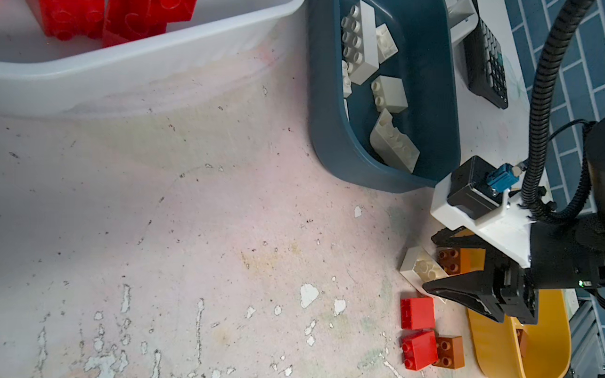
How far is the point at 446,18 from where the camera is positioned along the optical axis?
39.3 cm

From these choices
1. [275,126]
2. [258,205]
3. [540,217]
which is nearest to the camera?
[540,217]

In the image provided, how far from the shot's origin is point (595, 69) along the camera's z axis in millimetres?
620

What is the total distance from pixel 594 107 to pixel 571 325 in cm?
43.1

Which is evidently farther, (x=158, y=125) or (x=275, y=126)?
(x=275, y=126)

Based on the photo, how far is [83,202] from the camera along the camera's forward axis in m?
0.221

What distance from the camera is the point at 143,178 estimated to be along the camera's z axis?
24.1 cm

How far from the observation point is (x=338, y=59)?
10.98 inches

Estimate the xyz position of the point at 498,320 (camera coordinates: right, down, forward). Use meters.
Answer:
(0.183, 0.114, 0.258)

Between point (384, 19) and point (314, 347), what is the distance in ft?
1.238

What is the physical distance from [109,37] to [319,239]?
0.196 meters

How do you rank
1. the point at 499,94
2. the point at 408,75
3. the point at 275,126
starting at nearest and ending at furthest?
1. the point at 275,126
2. the point at 408,75
3. the point at 499,94

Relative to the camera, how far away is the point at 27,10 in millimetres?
238

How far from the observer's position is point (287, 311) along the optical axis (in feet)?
0.861

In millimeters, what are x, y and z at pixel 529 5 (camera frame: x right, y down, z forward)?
(507, -375, 716)

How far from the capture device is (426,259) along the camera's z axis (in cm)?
33.9

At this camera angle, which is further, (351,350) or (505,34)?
(505,34)

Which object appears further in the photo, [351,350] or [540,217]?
[351,350]

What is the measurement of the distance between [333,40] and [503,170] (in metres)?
0.170

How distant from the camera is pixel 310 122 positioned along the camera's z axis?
0.326 meters

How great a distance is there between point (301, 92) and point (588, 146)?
23.8 centimetres

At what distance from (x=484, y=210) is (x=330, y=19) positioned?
19.9 centimetres

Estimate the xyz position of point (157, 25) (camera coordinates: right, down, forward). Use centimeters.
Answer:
(-9.3, -9.7, 25.0)
